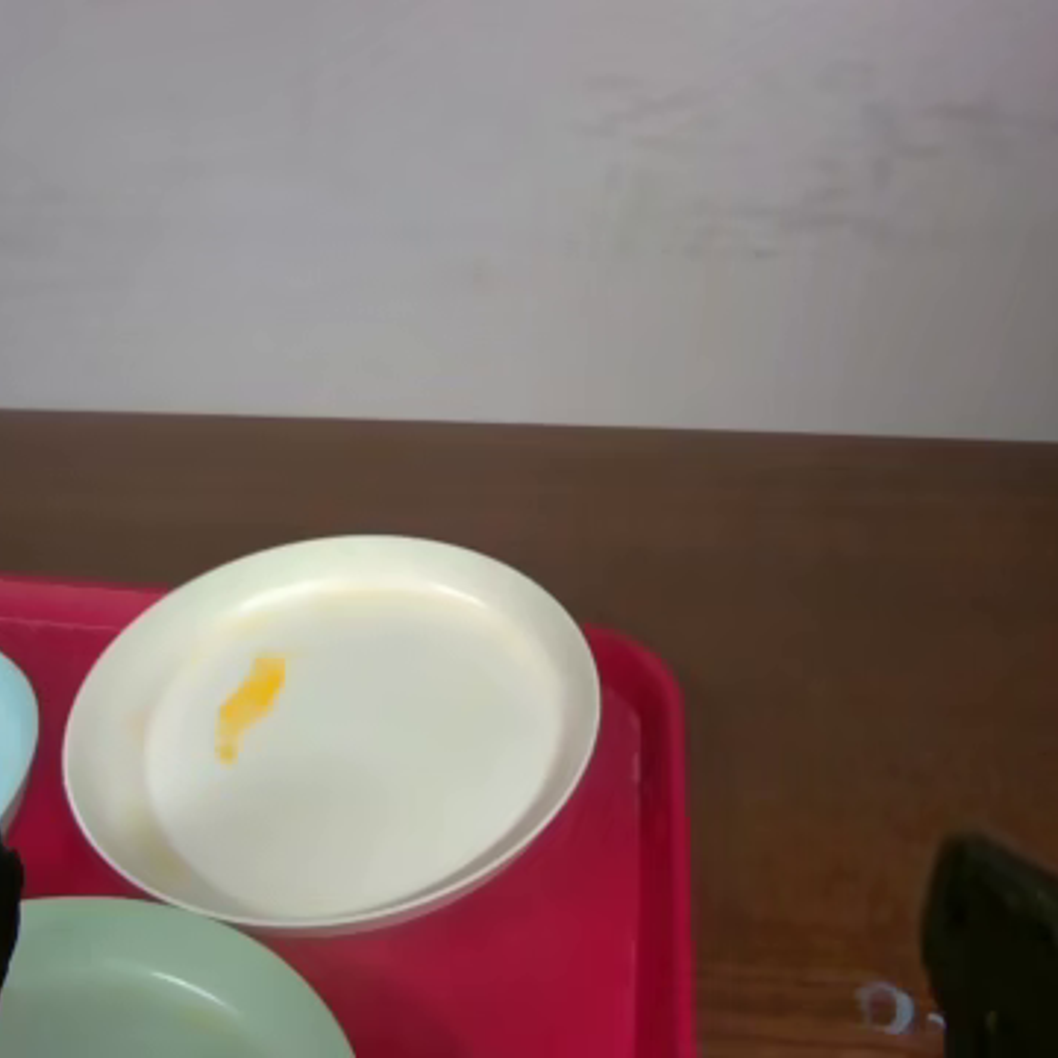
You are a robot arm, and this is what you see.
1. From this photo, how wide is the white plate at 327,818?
Approximately 7.4 inches
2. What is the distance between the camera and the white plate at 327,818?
Approximately 12.8 inches
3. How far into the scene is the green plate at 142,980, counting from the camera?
Approximately 10.5 inches
